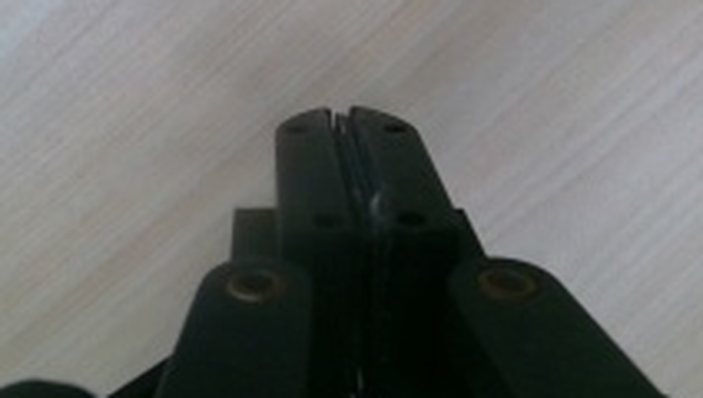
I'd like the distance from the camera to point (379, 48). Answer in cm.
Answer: 17.3
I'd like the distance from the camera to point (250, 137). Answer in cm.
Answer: 17.3
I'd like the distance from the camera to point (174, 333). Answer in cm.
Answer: 18.3
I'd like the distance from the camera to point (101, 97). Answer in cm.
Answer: 16.2
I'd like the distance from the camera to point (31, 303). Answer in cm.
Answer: 17.2
